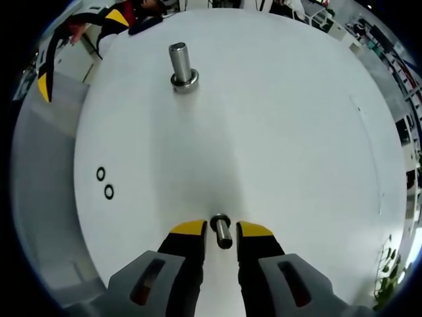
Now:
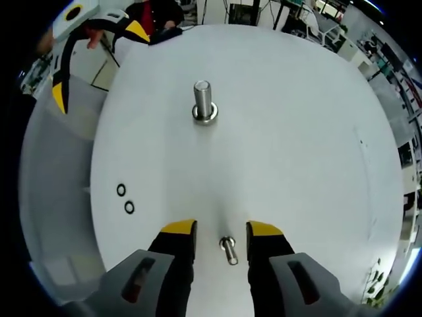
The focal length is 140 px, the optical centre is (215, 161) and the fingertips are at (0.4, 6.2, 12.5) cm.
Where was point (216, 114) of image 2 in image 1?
[197, 78]
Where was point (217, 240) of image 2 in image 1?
[208, 221]
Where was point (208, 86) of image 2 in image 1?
[184, 45]
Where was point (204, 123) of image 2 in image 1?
[185, 89]
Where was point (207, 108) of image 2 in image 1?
[186, 72]
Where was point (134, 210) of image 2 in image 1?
[114, 194]
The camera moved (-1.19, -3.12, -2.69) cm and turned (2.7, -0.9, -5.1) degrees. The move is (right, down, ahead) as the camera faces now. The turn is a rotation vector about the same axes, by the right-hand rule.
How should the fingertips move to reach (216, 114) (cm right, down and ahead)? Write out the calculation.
Match in image 1: (197, 78)
Lens distortion: too large to triangulate
Estimated depth ~ 17.9 cm
Right of the camera ~ 0.1 cm
Down from the camera ~ -6.2 cm
Offset = (right, down, depth) - fingertips = (0.1, -6.2, 17.9) - (0.4, 6.2, 12.5) = (-0.3, -12.4, 5.4) cm
Between the fingers? no
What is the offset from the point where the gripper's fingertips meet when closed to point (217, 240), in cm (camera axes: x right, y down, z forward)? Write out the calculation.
Match in image 1: (208, 221)
Lens distortion: noticeable, but triangulation still works here
With the camera's turn undone = (208, 221) rotated by (-2.7, 0.9, 5.1) degrees = (204, 228)
Shift in x = 204 - 217 = -13 px
Pixels from centre = 204 - 215 = -11 px
Depth = (focal length * move right - pixels from centre * move ahead) / shift = (140 * (-1.19) - (-11) * (-2.69)) / (-13) = (-166.6 - 29.59) / (-13) = -196.19 / (-13) = 15.1 cm
Right of the camera ~ 0.2 cm
Down from the camera ~ 9.5 cm
Offset = (right, down, depth) - fingertips = (0.2, 9.5, 15.1) - (0.4, 6.2, 12.5) = (-0.2, 3.3, 2.6) cm
Between the fingers? no
